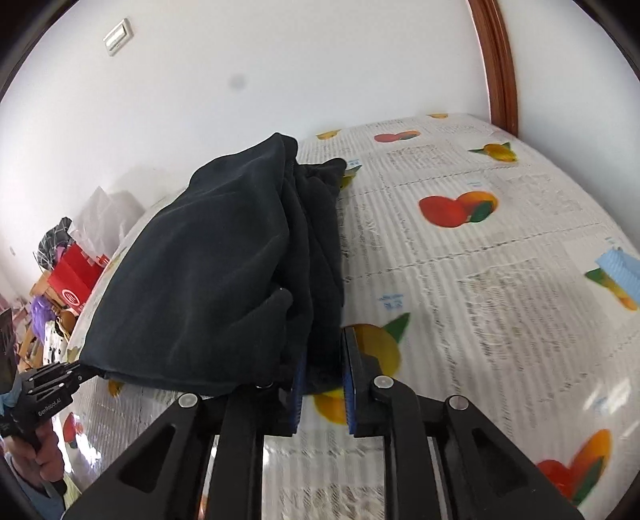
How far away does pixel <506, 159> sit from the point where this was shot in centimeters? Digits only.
24.0
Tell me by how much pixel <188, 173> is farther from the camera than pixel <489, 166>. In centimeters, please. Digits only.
30.6
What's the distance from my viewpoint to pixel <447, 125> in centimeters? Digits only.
36.3
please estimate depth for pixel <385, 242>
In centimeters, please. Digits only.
20.2
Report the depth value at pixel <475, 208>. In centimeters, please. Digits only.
19.7
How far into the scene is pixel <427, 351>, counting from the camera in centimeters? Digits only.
13.1
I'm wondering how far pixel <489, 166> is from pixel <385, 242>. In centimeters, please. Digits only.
19.3
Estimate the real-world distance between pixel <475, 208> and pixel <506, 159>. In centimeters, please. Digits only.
14.5
